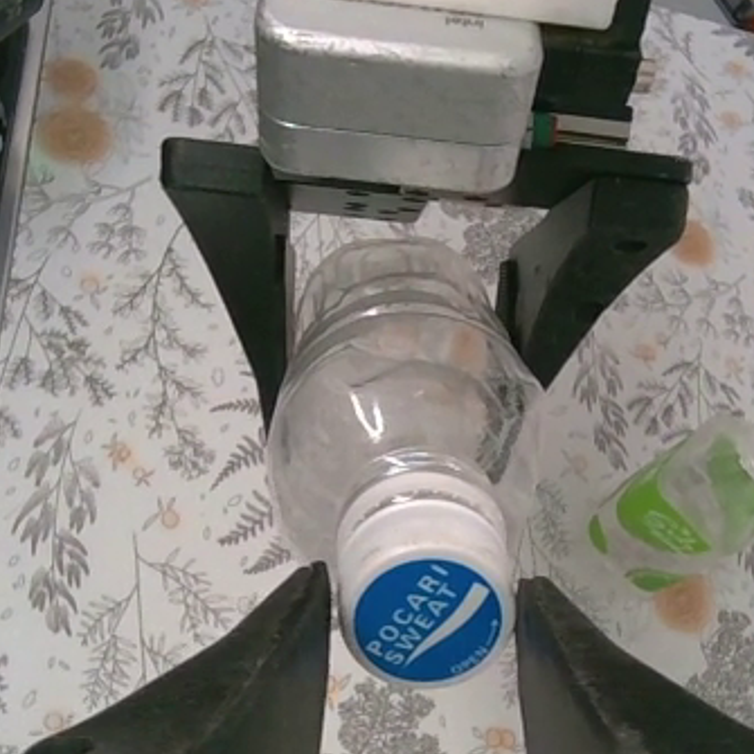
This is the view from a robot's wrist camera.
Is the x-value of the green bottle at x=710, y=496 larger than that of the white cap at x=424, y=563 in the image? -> Yes
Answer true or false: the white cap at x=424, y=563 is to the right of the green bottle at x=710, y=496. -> False
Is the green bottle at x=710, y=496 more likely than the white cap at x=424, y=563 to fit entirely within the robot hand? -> No
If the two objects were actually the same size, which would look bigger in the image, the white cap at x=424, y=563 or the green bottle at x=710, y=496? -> The white cap
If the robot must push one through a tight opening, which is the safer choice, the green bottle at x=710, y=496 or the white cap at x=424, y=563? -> The white cap
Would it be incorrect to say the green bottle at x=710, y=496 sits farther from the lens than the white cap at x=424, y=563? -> No
